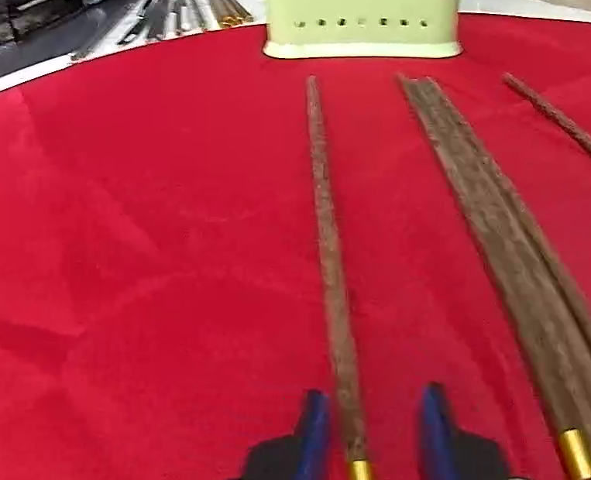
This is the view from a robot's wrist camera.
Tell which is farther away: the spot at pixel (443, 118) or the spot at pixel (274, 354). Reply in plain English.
The spot at pixel (443, 118) is the farther one.
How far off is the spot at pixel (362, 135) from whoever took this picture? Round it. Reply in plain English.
About 0.24m from the camera.
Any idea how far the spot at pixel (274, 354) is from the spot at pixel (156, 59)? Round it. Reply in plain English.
roughly 0.30m
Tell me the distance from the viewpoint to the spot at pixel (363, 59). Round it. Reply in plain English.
Somewhere near 0.32m.
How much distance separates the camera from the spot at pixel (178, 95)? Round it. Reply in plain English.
Around 0.30m.
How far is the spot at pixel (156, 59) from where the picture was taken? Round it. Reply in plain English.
Close to 0.36m.
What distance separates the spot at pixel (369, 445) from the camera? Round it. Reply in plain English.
Looks like 0.12m.
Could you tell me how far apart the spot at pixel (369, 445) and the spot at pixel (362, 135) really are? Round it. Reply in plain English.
I'd say 0.16m.
